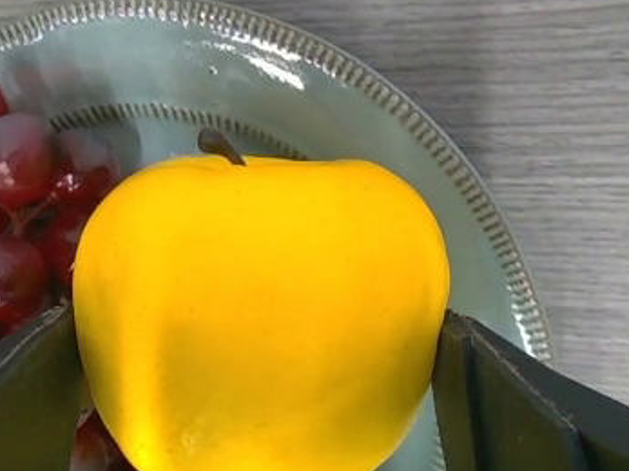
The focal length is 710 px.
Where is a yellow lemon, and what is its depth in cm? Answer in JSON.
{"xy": [243, 269], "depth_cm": 12.0}
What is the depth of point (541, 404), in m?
0.091
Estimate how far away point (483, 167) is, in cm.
18.2
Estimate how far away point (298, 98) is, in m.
0.173
